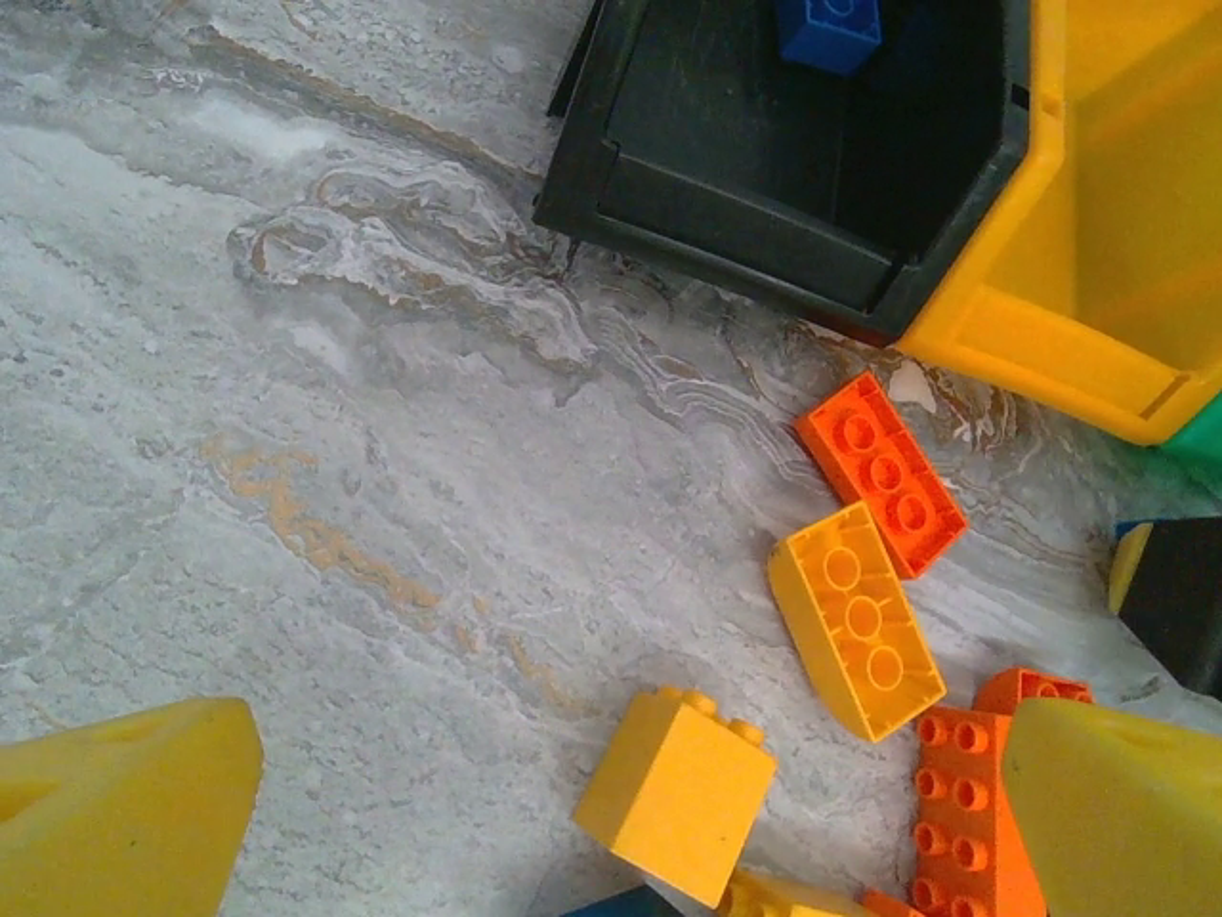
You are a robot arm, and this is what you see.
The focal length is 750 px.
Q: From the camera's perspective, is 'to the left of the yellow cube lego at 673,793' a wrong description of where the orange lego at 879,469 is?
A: yes
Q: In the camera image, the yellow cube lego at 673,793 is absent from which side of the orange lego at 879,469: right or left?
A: right
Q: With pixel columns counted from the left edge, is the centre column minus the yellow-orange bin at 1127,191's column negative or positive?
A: negative
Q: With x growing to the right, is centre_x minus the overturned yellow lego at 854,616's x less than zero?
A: yes
